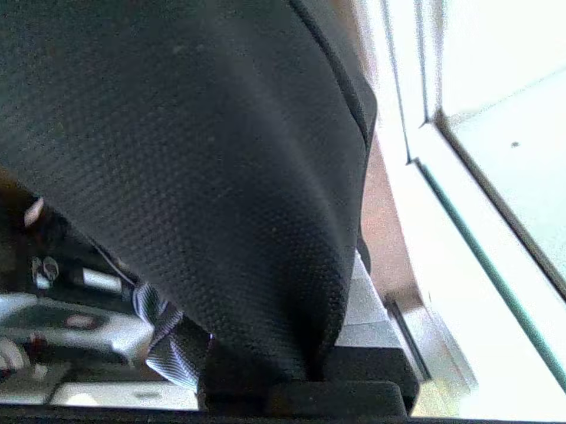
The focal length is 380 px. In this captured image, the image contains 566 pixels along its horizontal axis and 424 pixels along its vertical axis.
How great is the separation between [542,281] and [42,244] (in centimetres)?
67.4

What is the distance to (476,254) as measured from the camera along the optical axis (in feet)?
2.047

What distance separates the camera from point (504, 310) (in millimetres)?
604

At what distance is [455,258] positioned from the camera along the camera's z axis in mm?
683

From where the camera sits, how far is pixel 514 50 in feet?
2.139

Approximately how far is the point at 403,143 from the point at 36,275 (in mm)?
635

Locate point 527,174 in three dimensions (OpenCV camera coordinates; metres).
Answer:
(0.371, -0.058, 0.609)

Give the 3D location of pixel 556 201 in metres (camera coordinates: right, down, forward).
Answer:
(0.394, -0.016, 0.580)

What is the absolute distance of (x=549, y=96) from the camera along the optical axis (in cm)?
65.0

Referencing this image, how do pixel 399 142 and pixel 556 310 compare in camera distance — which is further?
pixel 399 142

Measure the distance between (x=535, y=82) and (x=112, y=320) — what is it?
779 millimetres

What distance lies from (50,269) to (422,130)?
0.628 metres

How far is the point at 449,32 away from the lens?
0.563 metres

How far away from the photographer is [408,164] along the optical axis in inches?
28.72

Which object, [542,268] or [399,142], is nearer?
[542,268]

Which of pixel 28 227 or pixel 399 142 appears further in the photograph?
pixel 399 142

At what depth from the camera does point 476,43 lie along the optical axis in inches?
23.85

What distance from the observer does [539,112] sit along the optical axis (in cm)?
64.4

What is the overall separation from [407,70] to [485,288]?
0.367 meters

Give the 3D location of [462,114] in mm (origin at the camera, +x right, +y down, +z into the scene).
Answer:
(310, -169, 688)

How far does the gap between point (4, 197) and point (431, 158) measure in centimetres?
66.5
